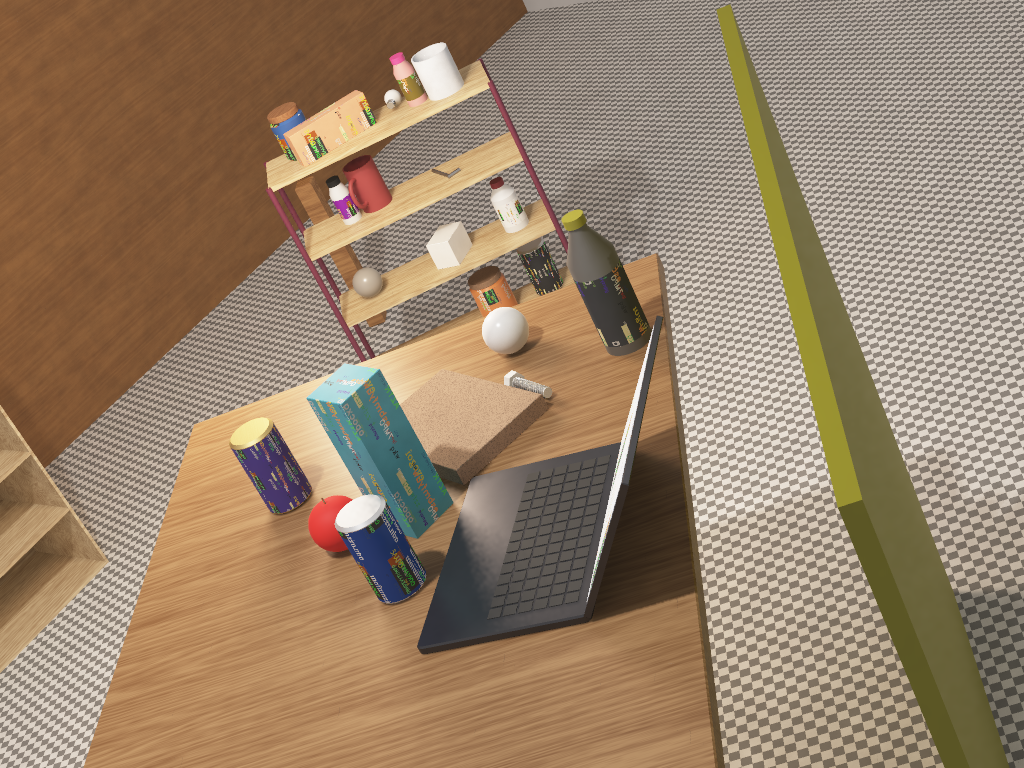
the box near (380, 446)/the surface at (459, 122) farther from lens	the surface at (459, 122)
camera-to-can near (270, 465) distance	7.5 ft
range the ball near (505, 330) to the bottle near (605, 288)	0.7 ft
Distance (the can near (270, 465), the box near (380, 446))	0.9 ft
camera range to the surface at (550, 596)	6.3 ft
point-to-point distance the surface at (389, 513)–the surface at (550, 596)	0.7 ft
camera depth of the ball near (505, 330)	7.8 ft
